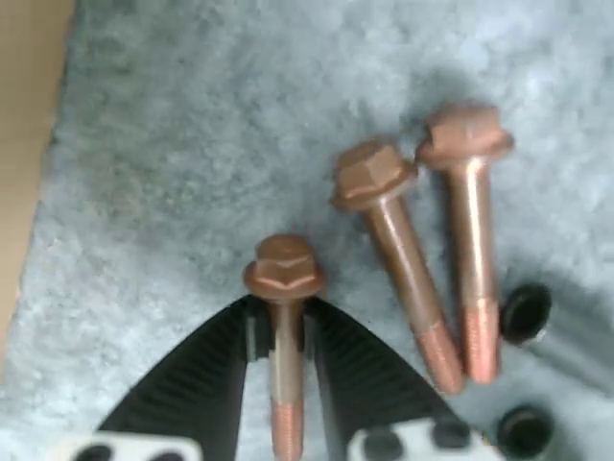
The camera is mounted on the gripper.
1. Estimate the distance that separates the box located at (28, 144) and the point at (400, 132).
Close to 84 mm.
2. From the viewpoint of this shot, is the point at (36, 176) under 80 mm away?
No.
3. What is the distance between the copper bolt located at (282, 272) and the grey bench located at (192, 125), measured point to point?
Estimated: 42 mm.
